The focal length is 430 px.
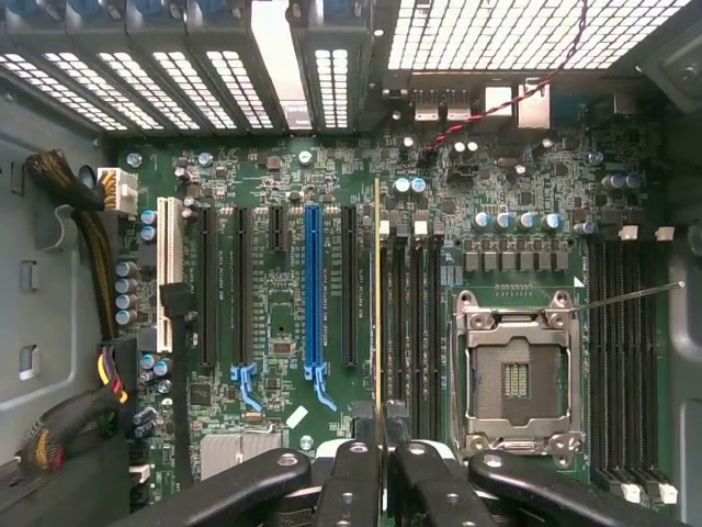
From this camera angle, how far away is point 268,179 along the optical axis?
0.252 m

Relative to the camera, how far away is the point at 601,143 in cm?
25.4

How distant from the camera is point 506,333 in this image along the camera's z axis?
245mm

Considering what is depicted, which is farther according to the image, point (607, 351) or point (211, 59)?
point (607, 351)

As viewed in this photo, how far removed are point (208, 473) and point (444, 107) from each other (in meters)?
0.244

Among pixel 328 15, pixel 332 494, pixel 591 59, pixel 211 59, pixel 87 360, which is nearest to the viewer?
pixel 332 494

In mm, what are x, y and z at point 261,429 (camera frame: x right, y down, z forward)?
(-51, 93, 249)

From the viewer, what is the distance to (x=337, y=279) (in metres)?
0.251

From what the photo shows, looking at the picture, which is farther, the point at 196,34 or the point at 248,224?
the point at 248,224

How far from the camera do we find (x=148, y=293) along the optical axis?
0.250 metres

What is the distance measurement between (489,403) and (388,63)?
0.191 m

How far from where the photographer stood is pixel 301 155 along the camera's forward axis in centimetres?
25.1

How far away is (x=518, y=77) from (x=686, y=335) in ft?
0.573

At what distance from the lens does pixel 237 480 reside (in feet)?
0.300

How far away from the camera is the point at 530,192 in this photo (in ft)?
0.825

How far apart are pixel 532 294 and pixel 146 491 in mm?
250

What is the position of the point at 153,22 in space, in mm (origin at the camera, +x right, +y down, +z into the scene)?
(-66, -83, 143)

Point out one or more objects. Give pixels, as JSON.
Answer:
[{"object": "ram", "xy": [378, 307]}]
